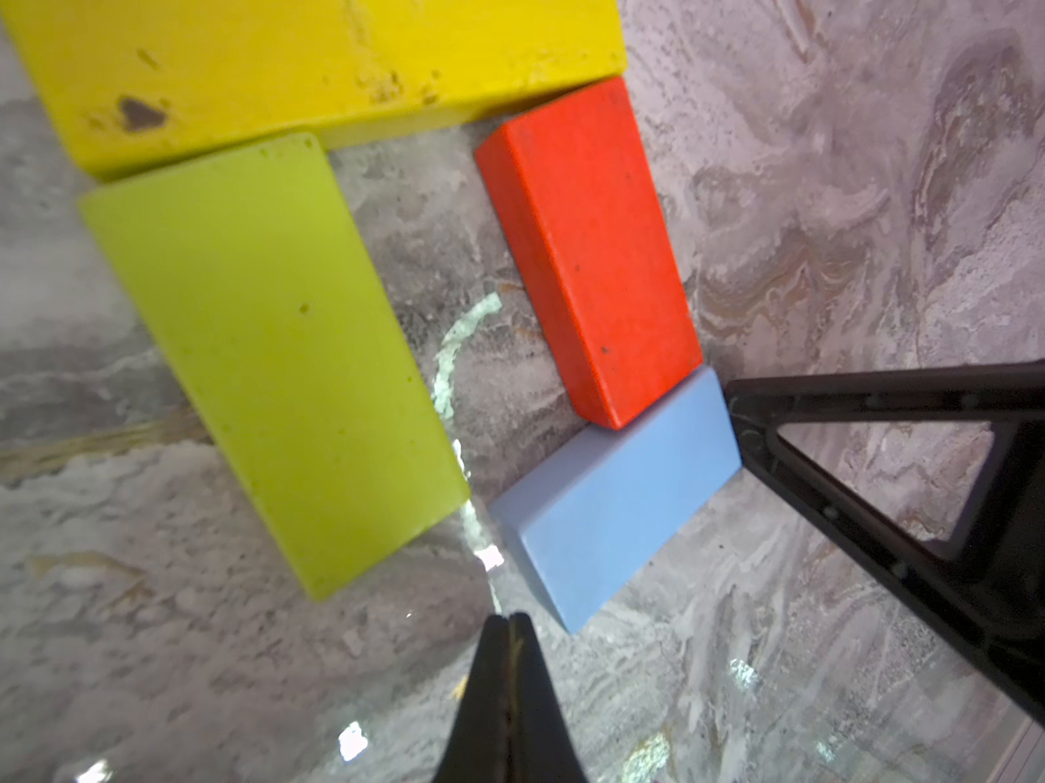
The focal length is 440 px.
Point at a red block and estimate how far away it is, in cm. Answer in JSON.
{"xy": [563, 164], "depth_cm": 8.0}
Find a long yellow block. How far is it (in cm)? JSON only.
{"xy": [162, 79], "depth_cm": 5.4}
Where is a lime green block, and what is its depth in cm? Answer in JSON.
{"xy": [228, 237], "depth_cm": 5.9}
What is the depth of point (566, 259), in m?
0.083
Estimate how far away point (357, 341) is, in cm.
6.8
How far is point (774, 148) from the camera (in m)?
0.128
